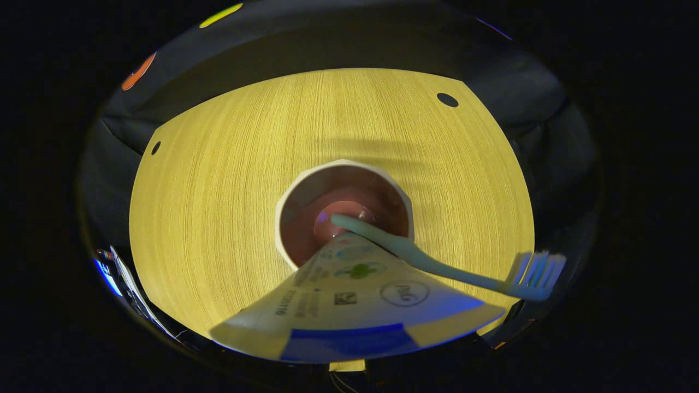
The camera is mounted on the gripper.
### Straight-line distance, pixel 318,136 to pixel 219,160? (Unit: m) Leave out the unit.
0.225

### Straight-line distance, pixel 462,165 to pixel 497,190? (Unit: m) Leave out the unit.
0.114

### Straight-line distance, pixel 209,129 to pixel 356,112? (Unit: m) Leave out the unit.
0.385

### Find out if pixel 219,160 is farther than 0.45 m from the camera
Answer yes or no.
no

